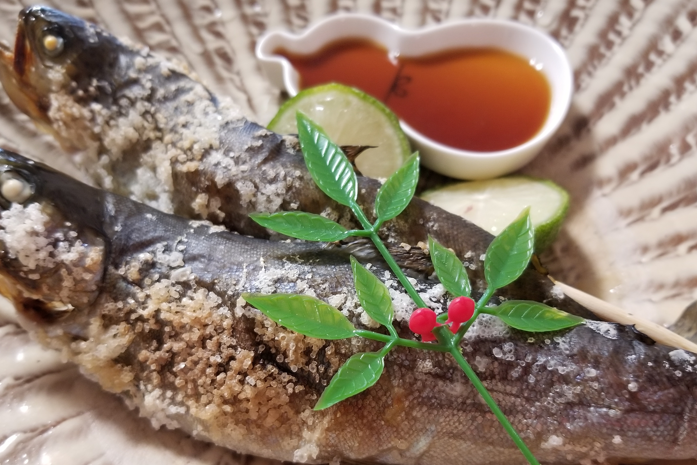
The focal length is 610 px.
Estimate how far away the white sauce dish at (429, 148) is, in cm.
21.8
